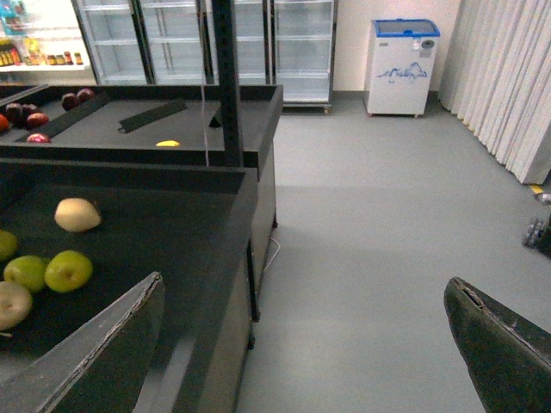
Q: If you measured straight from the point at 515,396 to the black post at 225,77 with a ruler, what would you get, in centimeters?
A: 85.0 cm
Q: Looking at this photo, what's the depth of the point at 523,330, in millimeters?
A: 75 mm
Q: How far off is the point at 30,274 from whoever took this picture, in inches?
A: 25.3 in
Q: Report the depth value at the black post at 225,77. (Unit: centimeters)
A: 82.4 cm
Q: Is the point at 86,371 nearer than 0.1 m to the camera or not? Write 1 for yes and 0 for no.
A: 1
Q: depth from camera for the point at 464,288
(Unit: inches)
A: 3.6 in
